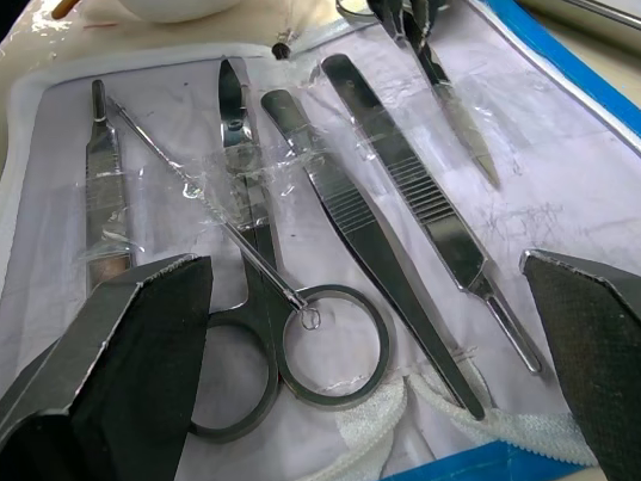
Between point (572, 207) and point (171, 167), which is nearer the lens?
Answer: Point (572, 207).
Between point (449, 452) and point (351, 203), which is nearer the lens?
Answer: Point (449, 452).
Between point (256, 466) and point (207, 251), which is nearer the lens?
Answer: Point (256, 466).
How far off is point (288, 409) from whoever took this picture, in cm? A rough figure will do.
Answer: ~9 cm.
